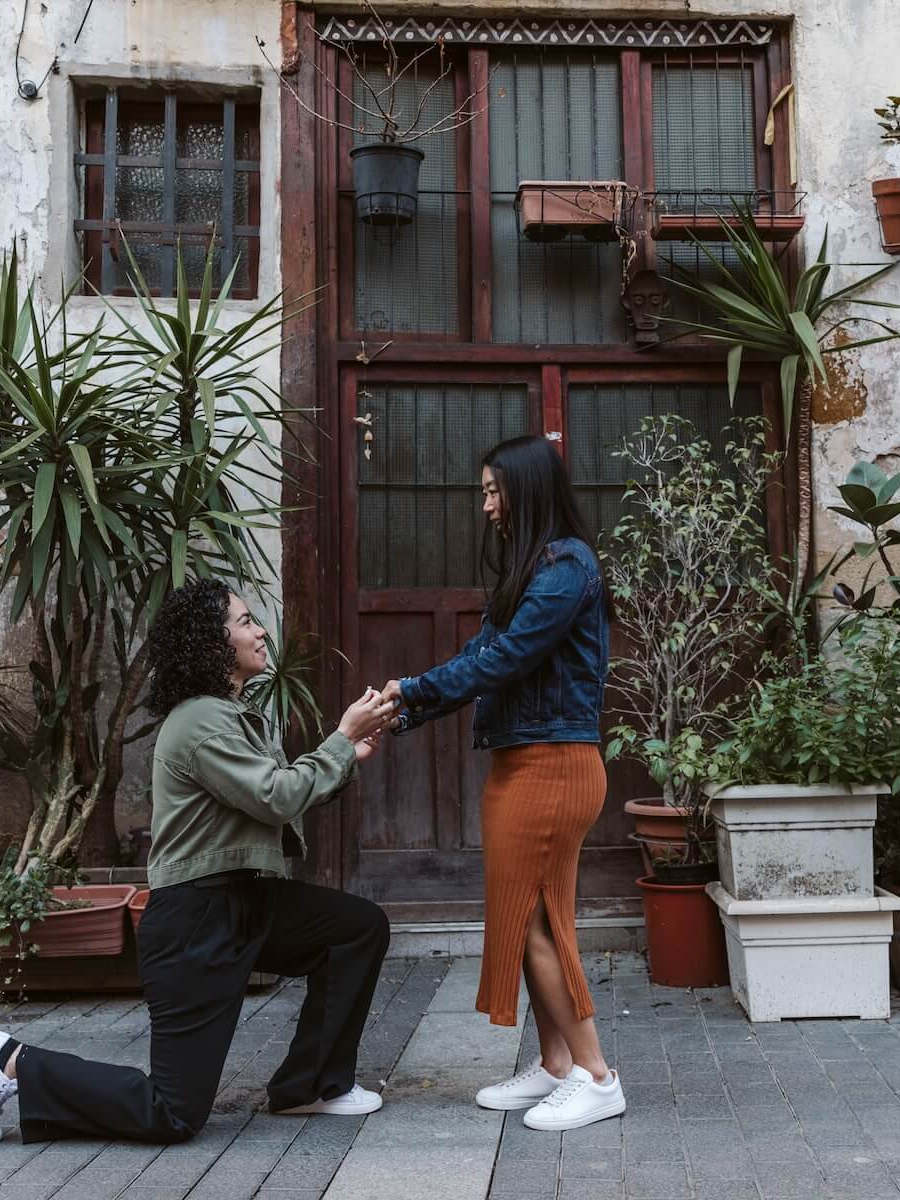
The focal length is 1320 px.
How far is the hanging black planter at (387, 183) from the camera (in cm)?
542.2
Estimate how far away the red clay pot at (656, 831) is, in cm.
475.8
